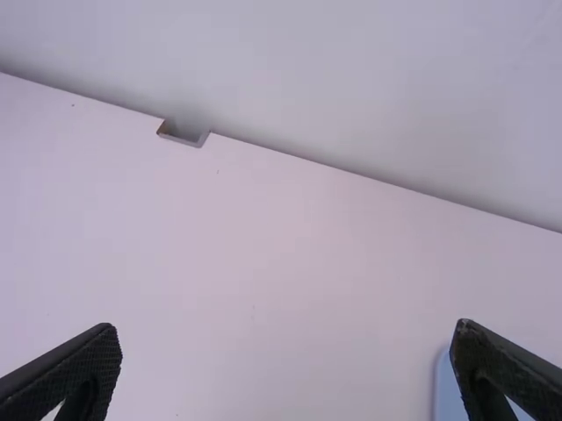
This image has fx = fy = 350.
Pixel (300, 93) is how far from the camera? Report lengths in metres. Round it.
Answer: 0.40 metres.
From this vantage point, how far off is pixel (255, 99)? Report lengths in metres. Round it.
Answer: 0.43 metres.
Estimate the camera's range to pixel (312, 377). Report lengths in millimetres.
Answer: 318 millimetres.
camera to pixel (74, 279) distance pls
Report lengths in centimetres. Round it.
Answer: 34 centimetres.
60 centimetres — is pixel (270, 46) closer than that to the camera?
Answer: Yes.
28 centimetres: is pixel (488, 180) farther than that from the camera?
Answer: Yes.
